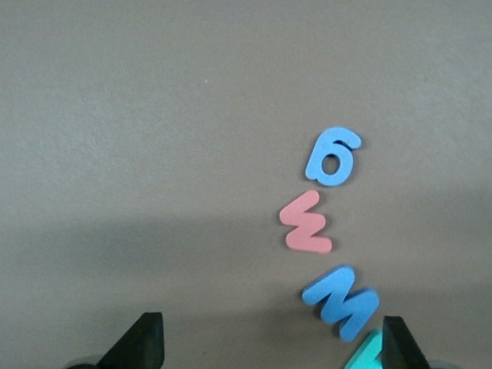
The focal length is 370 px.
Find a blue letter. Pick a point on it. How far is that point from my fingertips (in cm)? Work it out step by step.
Where the fingertips would meet: pixel (273, 334), depth ~ 16.4 cm
Blue letter: pixel (356, 308), depth ~ 20.6 cm
Ahead = object depth - fingertip depth = 20.6 - 16.4 = 4.2 cm
Right of the fingertips ~ 4.4 cm
Down from the fingertips ~ 0.2 cm
Distance = sqrt(ahead**2 + right**2 + down**2) = sqrt(4.2**2 + 4.4**2 + 0.2**2) = 6.1 cm
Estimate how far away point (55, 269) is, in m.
0.22
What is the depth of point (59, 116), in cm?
21.7
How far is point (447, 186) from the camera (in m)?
0.21
